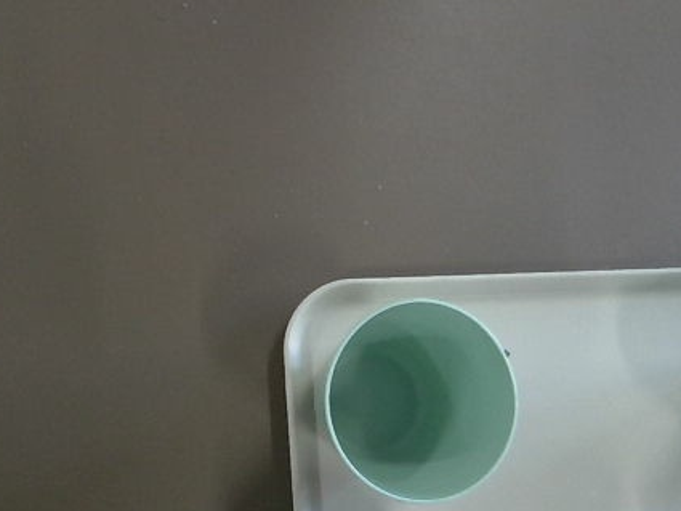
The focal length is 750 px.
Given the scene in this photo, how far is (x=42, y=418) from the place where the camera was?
1.095 ft

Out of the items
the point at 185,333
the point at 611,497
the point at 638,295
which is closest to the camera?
the point at 185,333

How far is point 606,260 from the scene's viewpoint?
1.339ft

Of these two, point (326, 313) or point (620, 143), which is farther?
point (620, 143)

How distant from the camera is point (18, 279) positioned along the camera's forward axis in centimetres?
34.4

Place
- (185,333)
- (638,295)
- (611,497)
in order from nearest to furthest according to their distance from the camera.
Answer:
(185,333) < (611,497) < (638,295)

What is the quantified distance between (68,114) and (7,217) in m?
0.059

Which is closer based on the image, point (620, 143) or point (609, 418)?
point (609, 418)

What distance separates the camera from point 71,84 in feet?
1.205

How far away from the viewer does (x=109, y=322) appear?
349 mm

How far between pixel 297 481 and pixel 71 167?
18.7cm

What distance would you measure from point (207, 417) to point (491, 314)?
15.2cm

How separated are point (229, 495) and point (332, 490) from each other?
4.9 cm

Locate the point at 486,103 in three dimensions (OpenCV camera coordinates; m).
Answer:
(0.078, -0.082, 0.412)

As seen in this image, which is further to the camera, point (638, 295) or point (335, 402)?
point (638, 295)

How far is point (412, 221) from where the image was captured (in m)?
0.390

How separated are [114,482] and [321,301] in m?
0.129

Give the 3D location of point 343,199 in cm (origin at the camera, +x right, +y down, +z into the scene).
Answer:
(0.1, -2.9, 38.5)

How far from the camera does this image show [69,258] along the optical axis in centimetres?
35.0

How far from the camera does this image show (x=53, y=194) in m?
0.355

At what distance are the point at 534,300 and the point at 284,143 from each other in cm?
15.2

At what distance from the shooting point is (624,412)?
1.285ft

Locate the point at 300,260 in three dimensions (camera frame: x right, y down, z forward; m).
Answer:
(-0.020, 0.002, 0.374)
